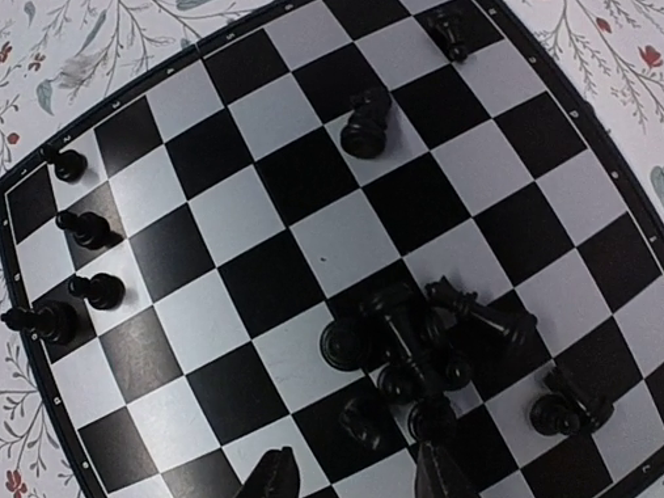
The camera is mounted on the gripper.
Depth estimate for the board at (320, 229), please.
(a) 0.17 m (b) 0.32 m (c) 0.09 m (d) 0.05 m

a

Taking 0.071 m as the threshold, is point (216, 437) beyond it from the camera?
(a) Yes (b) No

a

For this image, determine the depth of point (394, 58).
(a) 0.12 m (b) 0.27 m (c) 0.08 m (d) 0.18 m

d

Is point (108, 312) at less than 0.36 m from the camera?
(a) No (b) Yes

b

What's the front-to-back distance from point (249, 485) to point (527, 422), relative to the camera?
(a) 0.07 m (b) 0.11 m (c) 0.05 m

a

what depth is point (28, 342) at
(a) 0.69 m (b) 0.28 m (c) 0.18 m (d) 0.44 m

c

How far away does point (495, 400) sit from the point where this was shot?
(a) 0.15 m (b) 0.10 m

a

